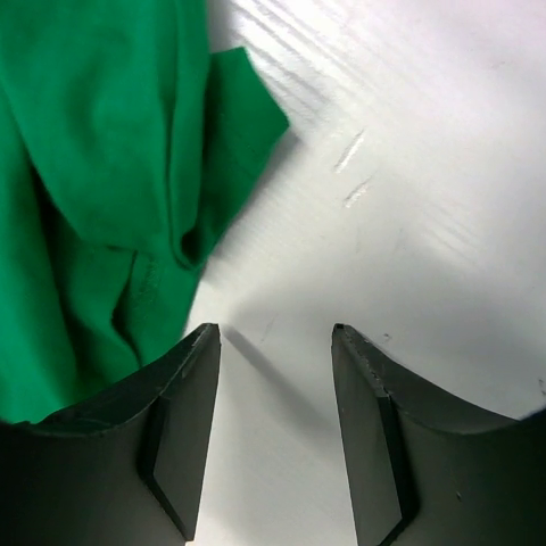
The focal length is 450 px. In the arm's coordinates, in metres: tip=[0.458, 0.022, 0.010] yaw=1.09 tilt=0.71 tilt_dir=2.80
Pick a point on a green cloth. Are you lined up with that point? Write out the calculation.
Green cloth: pixel (91, 148)
Going straight down, the gripper lands at: (276, 328)
Error right in the picture: about -0.052 m
Error up in the picture: about 0.060 m
Picture right, in the arm's axes = (cos(yaw), sin(yaw)) = (cos(1.09), sin(1.09)) = (0.462, 0.887)
Picture up, in the arm's axes = (-sin(yaw), cos(yaw)) = (-0.887, 0.462)
Move = error right * picture right + error up * picture up = -0.052 * (0.462, 0.887) + 0.060 * (-0.887, 0.462) = (-0.077, -0.018) m
Target = tip + move = (0.458, 0.022) + (-0.077, -0.018) = (0.381, 0.004) m
Length of the move = sqrt((-0.077)^2 + (-0.018)^2) = 0.079 m
Lined up (within 0.02 m)? 0.079 >= 0.02, so no
